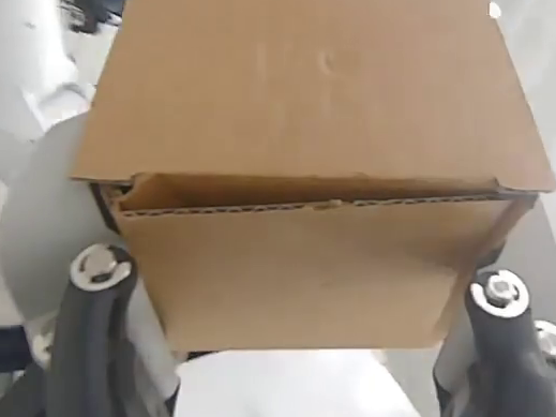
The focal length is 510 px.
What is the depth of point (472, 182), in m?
0.09
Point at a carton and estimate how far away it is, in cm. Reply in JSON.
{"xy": [310, 123], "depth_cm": 9.5}
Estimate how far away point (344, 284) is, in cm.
11.4
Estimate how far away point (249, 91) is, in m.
0.10
